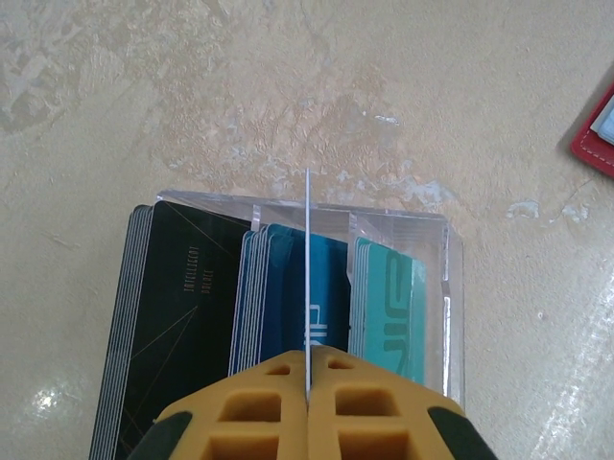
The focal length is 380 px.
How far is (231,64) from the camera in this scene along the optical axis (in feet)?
0.685

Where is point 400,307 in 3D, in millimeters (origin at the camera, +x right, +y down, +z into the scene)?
(37, 30, 140)

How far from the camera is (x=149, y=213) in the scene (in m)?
0.116

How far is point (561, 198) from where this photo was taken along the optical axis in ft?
0.568

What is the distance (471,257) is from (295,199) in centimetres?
8.7

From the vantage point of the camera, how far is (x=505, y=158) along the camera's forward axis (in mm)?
180

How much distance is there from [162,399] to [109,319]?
0.092 meters

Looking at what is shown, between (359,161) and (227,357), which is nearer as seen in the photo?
(227,357)

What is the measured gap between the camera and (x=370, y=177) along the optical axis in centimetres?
18.6

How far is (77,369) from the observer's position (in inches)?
7.18

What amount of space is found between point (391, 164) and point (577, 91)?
0.098 m

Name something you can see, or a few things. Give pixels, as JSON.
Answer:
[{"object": "card", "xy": [307, 258]}, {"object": "clear box", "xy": [448, 288]}]

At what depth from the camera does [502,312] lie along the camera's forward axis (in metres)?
0.166

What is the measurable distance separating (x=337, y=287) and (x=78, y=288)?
14.0 centimetres

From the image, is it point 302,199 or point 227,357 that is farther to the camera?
point 302,199

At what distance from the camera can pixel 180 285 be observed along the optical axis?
11.9 cm

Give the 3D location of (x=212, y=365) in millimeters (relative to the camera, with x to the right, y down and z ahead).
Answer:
(-30, 45, 123)
